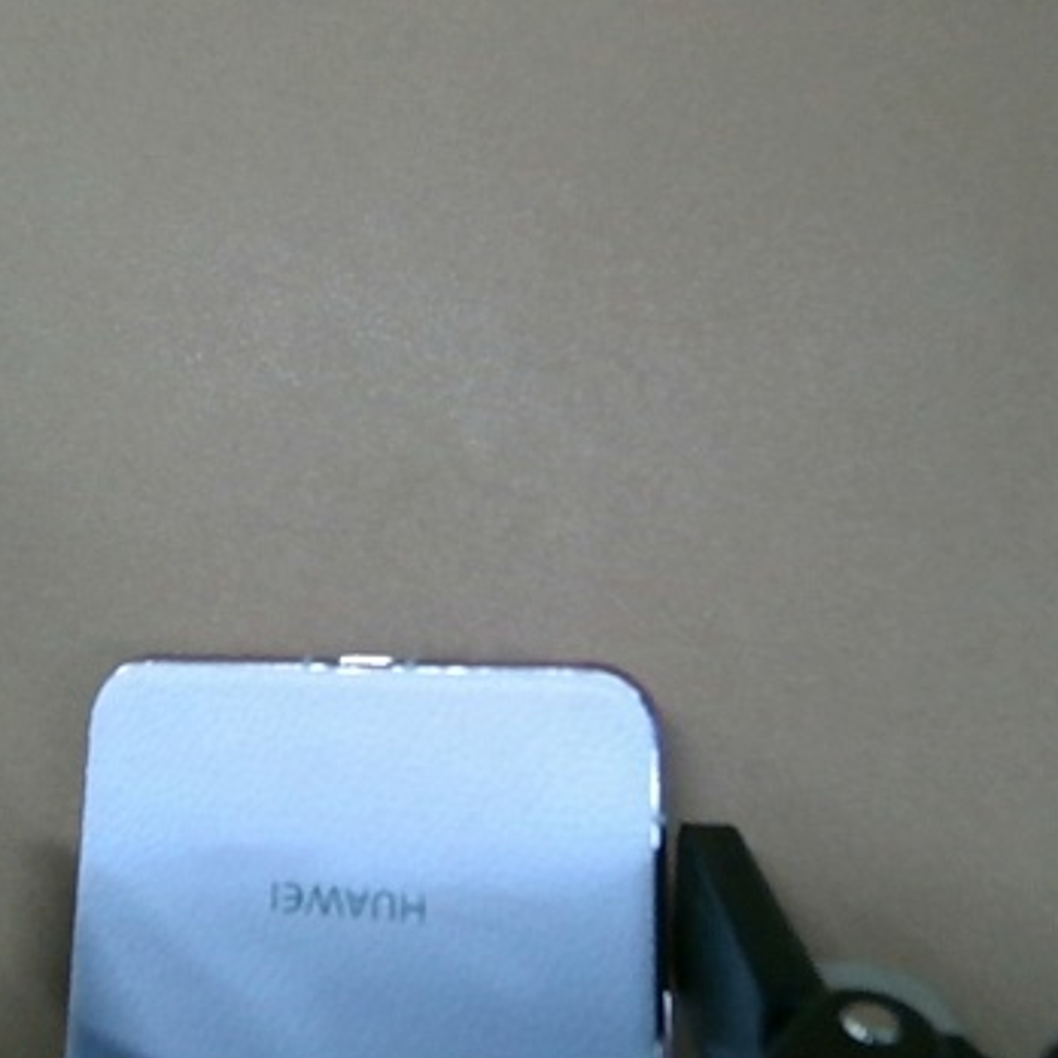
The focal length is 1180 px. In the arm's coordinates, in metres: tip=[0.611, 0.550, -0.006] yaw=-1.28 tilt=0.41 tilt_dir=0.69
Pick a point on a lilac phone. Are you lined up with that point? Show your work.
Lilac phone: pixel (369, 910)
Where the gripper would land: (340, 852)
Error right in the image ≈ 0.007 m
Error up in the image ≈ -0.005 m
Image right, in the arm's axes = (cos(yaw), sin(yaw)) = (cos(-1.28), sin(-1.28)) = (0.287, -0.958)
Image up, in the arm's axes = (-sin(yaw), cos(yaw)) = (0.958, 0.287)
Move = error right · image right + error up · image up = 0.007 · (0.287, -0.958) + (-0.005) · (0.958, 0.287) = (-0.003, -0.008) m
Target = tip + move = (0.611, 0.550) + (-0.003, -0.008) = (0.608, 0.542) m
Distance to move = √((-0.003)² + (-0.008)²) = 0.009 m
Lined up (within 0.02 m)? 0.009 < 0.02, so yes
